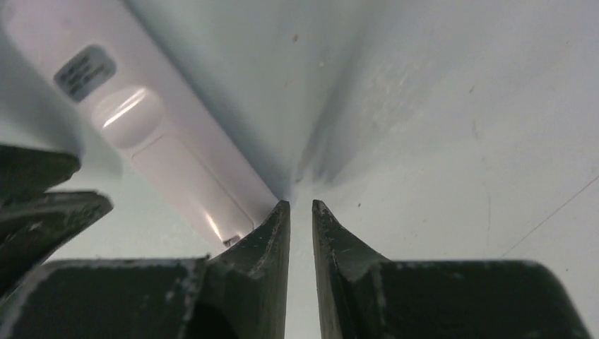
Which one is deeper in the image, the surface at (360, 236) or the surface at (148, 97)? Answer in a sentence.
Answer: Between the surface at (148, 97) and the surface at (360, 236), the greater distance from the camera belongs to the surface at (360, 236).
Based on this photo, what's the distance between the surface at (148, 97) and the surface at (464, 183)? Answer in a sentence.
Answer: The distance separating the surface at (148, 97) and the surface at (464, 183) is roughly 14.7 centimeters.
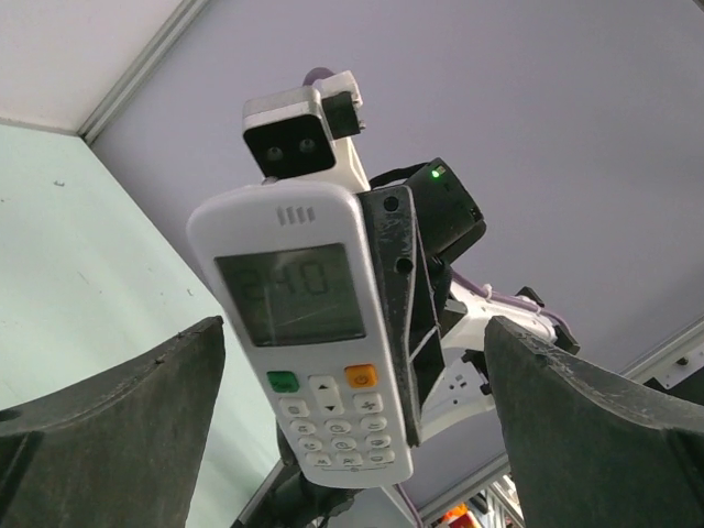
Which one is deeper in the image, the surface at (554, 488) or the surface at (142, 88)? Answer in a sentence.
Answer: Between the surface at (142, 88) and the surface at (554, 488), the greater distance from the camera belongs to the surface at (142, 88).
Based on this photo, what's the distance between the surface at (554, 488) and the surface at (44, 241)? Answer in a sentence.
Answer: The distance separating the surface at (554, 488) and the surface at (44, 241) is roughly 74.2 centimeters.
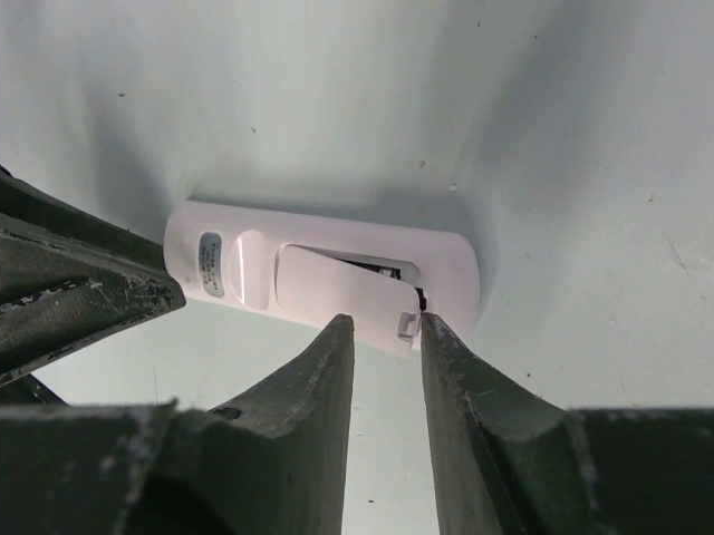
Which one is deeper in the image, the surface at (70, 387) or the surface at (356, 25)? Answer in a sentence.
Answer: Between the surface at (356, 25) and the surface at (70, 387), the greater distance from the camera belongs to the surface at (70, 387).
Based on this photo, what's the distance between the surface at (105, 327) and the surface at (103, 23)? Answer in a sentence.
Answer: The distance separating the surface at (105, 327) and the surface at (103, 23) is roughly 14.8 centimeters.
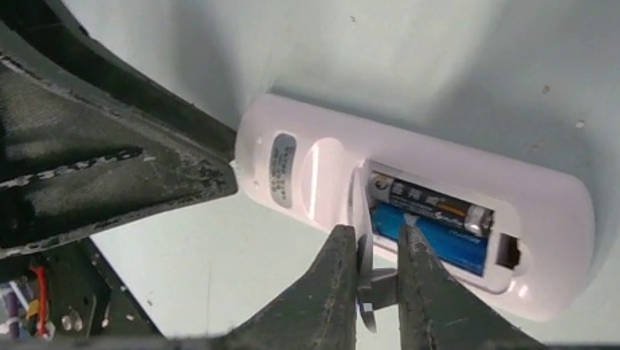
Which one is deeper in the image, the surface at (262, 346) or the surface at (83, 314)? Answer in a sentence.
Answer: Between the surface at (83, 314) and the surface at (262, 346), the greater distance from the camera belongs to the surface at (83, 314).
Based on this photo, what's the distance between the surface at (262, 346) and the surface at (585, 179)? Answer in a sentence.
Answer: The distance separating the surface at (262, 346) and the surface at (585, 179) is roughly 12.1 centimeters.
